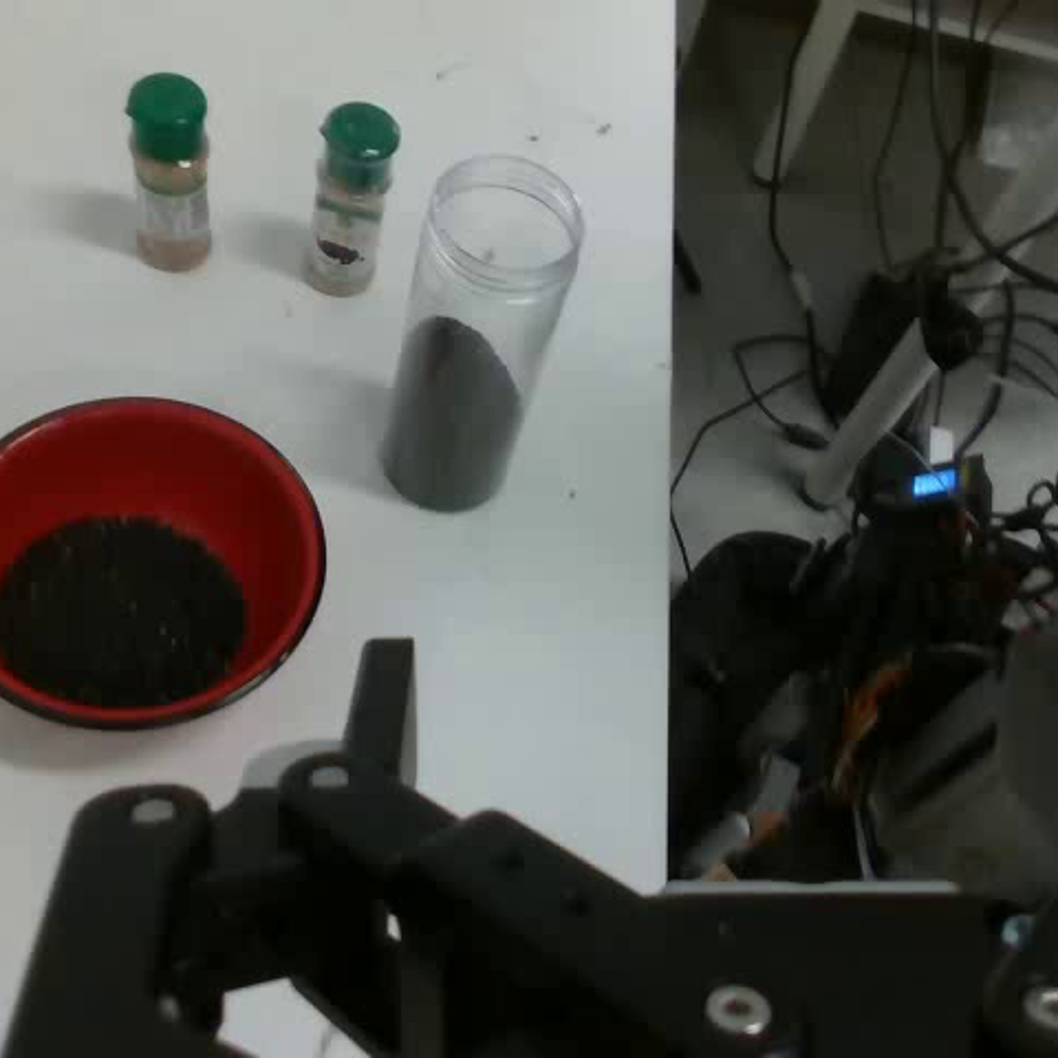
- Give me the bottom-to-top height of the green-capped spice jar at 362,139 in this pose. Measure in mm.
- It's 102 millimeters tall.
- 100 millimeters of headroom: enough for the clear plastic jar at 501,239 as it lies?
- no
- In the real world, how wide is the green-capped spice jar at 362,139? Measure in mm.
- Around 31 millimeters across.
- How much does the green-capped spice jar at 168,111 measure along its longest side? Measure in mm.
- Approximately 103 millimeters.
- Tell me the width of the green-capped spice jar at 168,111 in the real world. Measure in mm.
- That'd be about 34 millimeters.
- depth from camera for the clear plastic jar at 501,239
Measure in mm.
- It's roughly 527 millimeters from the lens.
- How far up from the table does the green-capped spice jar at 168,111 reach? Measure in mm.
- It stands 101 millimeters high.
